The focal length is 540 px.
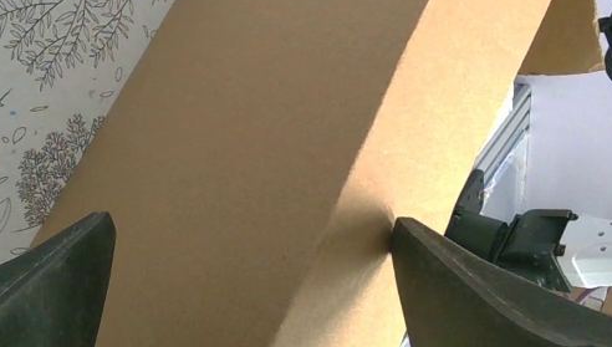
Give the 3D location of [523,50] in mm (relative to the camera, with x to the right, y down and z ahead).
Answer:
(72, -41, 184)

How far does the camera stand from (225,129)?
0.178 metres

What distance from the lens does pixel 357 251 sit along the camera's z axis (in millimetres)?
139

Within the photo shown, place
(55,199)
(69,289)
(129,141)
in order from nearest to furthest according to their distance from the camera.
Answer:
(69,289) < (129,141) < (55,199)

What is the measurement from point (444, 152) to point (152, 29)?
0.184 metres

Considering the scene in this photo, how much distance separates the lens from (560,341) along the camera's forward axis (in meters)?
0.069

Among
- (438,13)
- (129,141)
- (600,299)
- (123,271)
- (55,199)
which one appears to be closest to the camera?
(438,13)

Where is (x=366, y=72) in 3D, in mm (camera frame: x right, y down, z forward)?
(16, -27, 146)

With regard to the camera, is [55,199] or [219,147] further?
[55,199]

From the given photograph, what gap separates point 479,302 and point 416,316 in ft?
0.120

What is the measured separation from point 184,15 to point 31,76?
80 millimetres

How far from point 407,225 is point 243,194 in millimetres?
47

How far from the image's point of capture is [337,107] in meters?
0.147

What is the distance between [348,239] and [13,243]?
186 millimetres

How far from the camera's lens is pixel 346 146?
0.137 metres

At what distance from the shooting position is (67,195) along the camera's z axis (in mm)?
247

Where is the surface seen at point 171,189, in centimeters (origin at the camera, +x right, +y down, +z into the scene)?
(-4.7, 0.5, 18.1)

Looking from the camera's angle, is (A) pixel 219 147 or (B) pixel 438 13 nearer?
(B) pixel 438 13

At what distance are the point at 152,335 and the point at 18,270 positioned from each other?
5.6cm

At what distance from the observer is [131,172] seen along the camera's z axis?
0.210m

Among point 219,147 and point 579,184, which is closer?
point 219,147

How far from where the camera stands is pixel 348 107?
144 mm

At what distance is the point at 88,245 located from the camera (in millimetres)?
123
